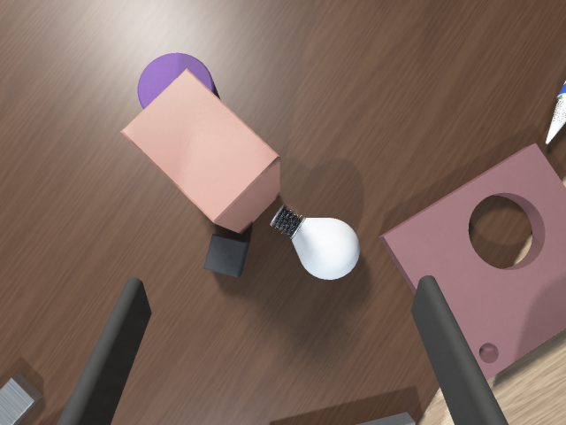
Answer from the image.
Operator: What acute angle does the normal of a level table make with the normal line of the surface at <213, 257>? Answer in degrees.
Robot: 0°
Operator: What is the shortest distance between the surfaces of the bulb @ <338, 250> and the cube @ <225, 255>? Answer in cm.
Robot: 2 cm
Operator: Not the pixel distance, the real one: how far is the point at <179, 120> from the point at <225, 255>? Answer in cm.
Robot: 10 cm
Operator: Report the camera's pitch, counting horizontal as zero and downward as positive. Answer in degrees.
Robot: 84°
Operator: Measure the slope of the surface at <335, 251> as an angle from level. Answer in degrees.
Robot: 6°
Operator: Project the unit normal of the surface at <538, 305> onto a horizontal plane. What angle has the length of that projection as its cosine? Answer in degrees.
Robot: 90°
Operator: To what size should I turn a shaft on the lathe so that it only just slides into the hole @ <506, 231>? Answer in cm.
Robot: 5 cm
